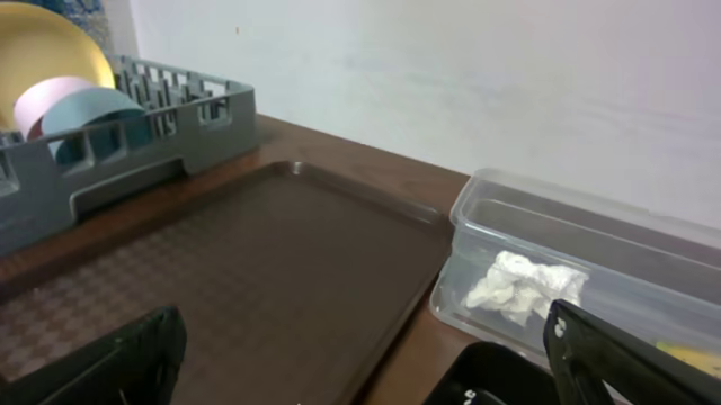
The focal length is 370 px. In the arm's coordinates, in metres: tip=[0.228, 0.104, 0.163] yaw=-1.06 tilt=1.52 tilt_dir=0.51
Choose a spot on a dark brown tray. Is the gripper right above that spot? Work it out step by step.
Dark brown tray: pixel (294, 266)
Going straight down, the gripper lands: below the picture
Error right in the picture: about -0.054 m
Error up in the picture: about 0.231 m
Picture right, in the arm's axes = (cos(yaw), sin(yaw)) = (cos(-1.06), sin(-1.06)) = (0.489, -0.872)
Picture up, in the arm's axes = (-sin(yaw), cos(yaw)) = (0.872, 0.489)
Move = error right * picture right + error up * picture up = -0.054 * (0.489, -0.872) + 0.231 * (0.872, 0.489) = (0.175, 0.160) m
New position = tip + move = (0.228, 0.104) + (0.175, 0.160) = (0.403, 0.264) m
Distance to move = sqrt(0.175^2 + 0.160^2) = 0.237 m
Lined up (within 0.02 m)? 0.237 >= 0.02, so no
